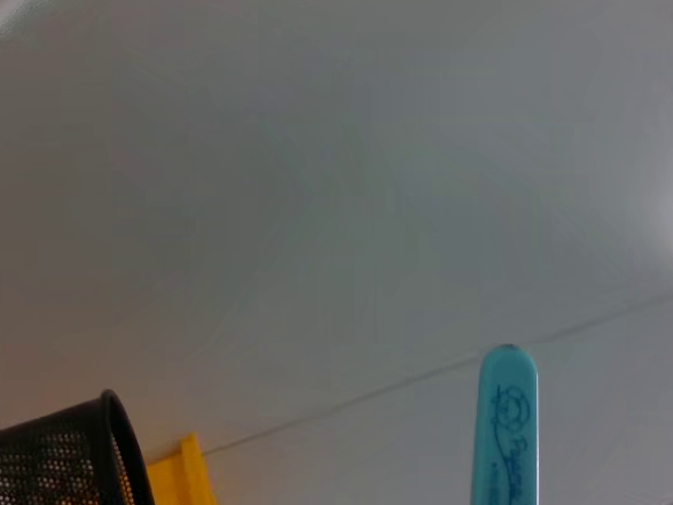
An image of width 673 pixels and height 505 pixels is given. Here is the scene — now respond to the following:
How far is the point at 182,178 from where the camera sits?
1.238 feet

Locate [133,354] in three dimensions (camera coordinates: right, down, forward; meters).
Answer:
(-0.127, 0.064, 0.437)

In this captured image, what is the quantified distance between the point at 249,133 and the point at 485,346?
0.284m

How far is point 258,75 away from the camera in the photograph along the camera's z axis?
359mm

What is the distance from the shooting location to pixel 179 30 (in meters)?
0.332

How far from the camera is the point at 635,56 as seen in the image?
0.441 m

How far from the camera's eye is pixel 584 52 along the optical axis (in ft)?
1.396

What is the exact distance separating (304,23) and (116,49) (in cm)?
9.2

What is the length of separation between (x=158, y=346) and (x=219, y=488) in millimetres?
167

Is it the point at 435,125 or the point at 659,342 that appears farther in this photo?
the point at 659,342

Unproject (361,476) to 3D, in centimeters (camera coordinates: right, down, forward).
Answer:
(2.2, 19.5, 60.9)

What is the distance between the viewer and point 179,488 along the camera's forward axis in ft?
1.547

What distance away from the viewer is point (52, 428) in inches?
10.42

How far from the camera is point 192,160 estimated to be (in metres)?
0.373

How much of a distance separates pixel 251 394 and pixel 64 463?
0.248 m

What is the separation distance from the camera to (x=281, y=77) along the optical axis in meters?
0.364

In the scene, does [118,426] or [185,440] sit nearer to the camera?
[118,426]

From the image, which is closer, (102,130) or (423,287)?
(102,130)

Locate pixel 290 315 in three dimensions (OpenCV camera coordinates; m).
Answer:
(-0.031, 0.042, 0.465)

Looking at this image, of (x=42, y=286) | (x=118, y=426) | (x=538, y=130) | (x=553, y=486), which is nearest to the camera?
(x=118, y=426)

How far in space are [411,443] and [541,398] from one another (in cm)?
12.8

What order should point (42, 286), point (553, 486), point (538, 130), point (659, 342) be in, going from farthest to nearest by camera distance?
point (553, 486)
point (659, 342)
point (538, 130)
point (42, 286)

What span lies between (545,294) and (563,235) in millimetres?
56
